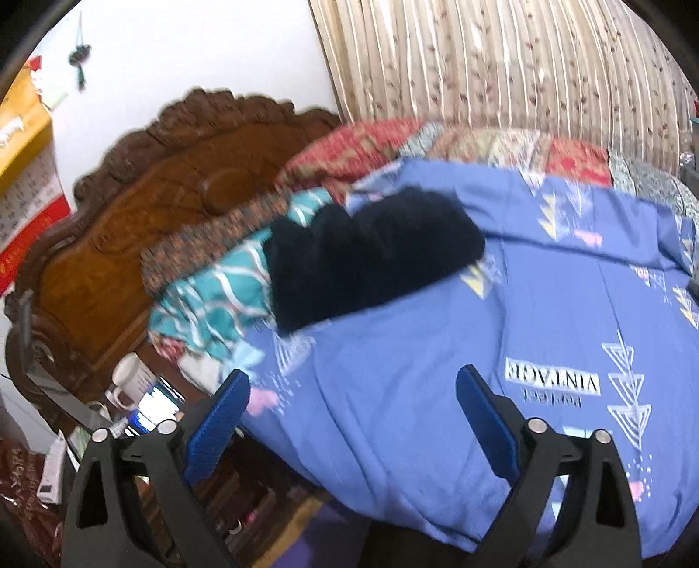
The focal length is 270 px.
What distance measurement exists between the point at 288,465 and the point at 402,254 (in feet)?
1.466

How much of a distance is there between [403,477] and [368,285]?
35.2cm

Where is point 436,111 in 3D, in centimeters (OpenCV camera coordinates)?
(47.0, -100.9, 115.0)

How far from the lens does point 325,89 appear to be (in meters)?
1.234

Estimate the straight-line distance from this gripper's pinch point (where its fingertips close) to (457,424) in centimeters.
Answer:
25.1

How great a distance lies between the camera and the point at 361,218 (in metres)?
0.582

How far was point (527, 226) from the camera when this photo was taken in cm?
56.8

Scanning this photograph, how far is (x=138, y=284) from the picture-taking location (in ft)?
2.040

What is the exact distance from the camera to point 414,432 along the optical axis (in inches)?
12.08

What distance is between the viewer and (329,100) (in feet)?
4.208

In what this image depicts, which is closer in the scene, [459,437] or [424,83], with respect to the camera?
[459,437]

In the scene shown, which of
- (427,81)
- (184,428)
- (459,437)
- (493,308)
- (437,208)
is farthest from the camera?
(427,81)

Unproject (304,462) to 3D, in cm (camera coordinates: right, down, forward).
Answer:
(-6.6, 23.9, 32.4)

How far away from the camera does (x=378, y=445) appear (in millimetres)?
304

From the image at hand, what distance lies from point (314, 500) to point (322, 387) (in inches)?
24.37

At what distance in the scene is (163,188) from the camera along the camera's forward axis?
649 millimetres

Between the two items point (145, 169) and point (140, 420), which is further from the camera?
point (145, 169)

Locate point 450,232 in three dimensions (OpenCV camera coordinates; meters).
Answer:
(0.218, -0.139, 0.544)

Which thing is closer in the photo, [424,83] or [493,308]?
[493,308]

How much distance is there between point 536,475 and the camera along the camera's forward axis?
0.150ft

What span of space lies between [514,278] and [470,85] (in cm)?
116.4

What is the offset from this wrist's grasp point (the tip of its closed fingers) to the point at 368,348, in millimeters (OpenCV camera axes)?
(31, 55, 317)

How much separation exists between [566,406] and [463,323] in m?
0.232

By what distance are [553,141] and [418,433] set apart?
991 mm

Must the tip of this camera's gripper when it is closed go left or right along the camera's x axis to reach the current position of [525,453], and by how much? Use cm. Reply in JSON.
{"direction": "right", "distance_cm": 5.4}

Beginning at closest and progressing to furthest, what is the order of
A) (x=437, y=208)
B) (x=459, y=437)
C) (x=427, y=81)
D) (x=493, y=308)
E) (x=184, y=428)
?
1. (x=184, y=428)
2. (x=459, y=437)
3. (x=493, y=308)
4. (x=437, y=208)
5. (x=427, y=81)

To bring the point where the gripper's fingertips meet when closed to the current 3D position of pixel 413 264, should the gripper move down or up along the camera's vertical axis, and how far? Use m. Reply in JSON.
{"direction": "up", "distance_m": 0.099}
